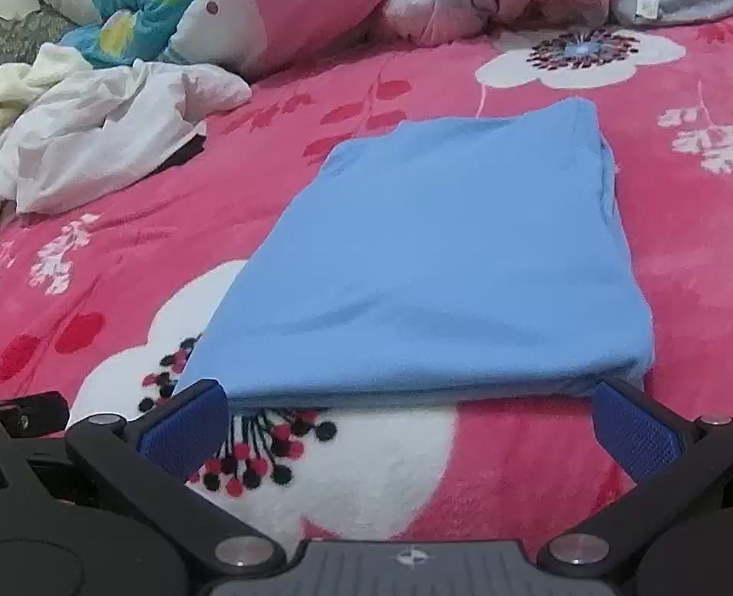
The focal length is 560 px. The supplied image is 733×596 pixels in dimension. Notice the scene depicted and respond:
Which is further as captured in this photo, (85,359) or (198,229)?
(198,229)

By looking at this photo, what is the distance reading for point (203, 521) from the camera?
0.219ft

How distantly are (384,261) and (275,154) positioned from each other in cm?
30.8

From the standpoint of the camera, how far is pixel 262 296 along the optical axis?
0.335 meters

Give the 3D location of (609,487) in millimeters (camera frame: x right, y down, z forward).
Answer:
(92, 75, 199)

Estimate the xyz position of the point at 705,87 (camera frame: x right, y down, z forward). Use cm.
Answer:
(30.2, -18.5, 42.3)

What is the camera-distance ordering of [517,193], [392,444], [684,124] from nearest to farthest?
[392,444] < [517,193] < [684,124]

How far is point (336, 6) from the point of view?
2.404 ft

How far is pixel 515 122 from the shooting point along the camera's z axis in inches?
15.88

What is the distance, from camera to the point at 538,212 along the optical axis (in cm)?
30.3

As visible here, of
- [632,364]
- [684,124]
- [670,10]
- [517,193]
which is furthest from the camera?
[670,10]

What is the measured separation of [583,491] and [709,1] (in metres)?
0.661

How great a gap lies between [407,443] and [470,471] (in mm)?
31

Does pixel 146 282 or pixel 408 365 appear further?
pixel 146 282

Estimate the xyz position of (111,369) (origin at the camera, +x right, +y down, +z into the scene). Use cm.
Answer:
(-16.3, 4.8, 34.1)

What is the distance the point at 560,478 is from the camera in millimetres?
209

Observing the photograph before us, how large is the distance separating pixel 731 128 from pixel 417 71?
15.81 inches

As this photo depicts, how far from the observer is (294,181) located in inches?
19.74

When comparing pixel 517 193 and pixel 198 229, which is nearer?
pixel 517 193

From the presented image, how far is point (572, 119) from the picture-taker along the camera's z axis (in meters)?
0.362

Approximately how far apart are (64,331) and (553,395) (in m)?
0.355

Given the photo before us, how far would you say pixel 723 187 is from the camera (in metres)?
0.298

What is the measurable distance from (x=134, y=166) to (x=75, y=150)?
0.087m
